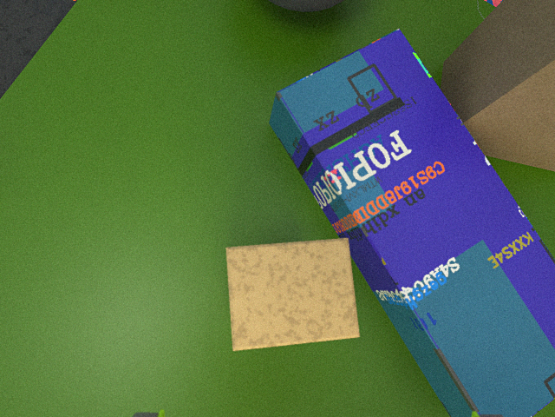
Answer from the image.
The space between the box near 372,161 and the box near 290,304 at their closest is 1.9cm.
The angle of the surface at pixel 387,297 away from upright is 0°.
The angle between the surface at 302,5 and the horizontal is 71°.
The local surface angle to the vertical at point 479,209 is 90°.
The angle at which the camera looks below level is 78°.
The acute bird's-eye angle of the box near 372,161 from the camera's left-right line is 59°.
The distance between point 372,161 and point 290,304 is 7.9cm.
